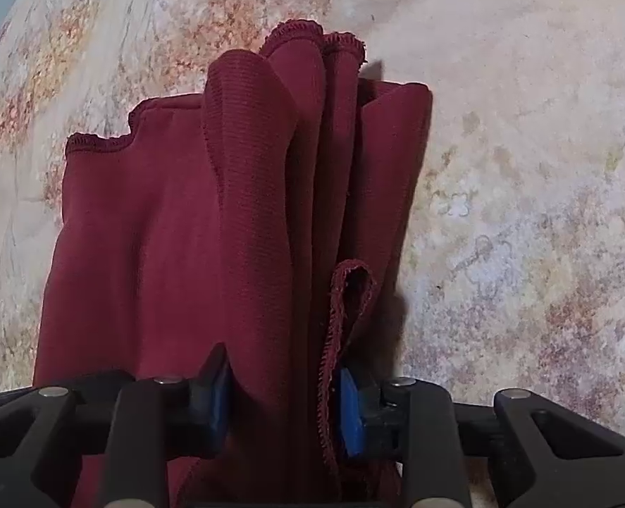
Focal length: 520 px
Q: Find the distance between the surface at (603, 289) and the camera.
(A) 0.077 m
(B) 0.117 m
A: (B) 0.117 m
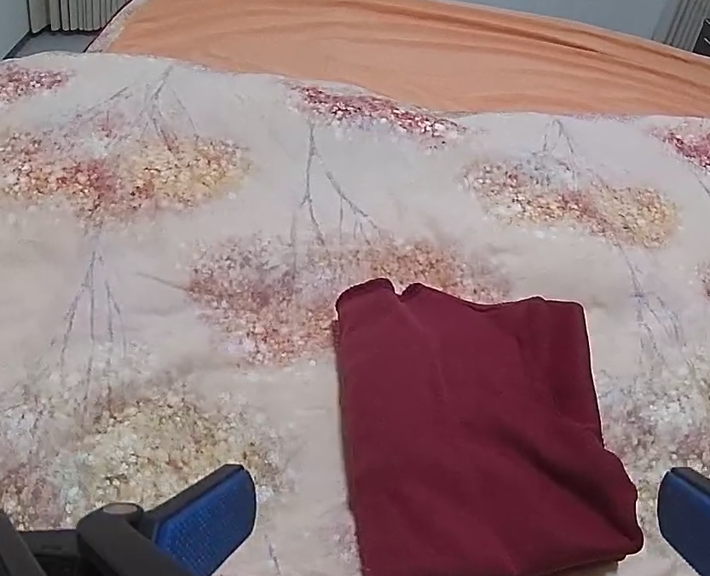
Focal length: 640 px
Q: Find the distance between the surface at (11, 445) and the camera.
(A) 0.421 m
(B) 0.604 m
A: (A) 0.421 m
